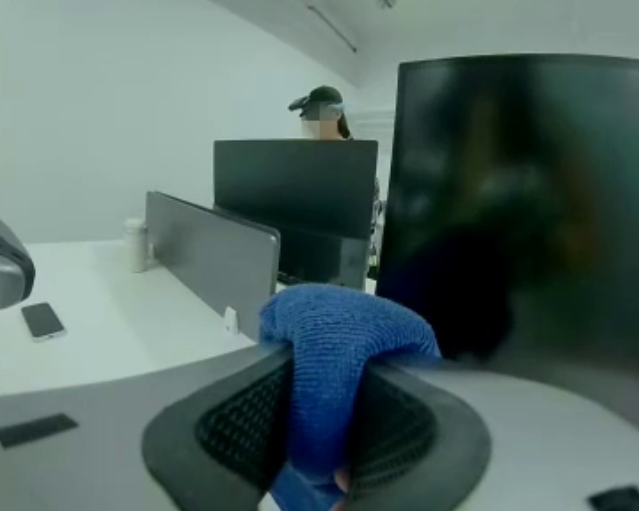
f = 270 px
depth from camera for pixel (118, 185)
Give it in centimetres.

143.9

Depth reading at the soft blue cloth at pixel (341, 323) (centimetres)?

9.3

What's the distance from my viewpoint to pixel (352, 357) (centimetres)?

8.6

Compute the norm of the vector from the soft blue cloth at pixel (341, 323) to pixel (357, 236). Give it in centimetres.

52.5

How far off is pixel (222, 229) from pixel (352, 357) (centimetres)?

56.2

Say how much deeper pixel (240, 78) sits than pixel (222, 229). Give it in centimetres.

128.3

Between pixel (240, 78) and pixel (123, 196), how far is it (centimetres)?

131.4

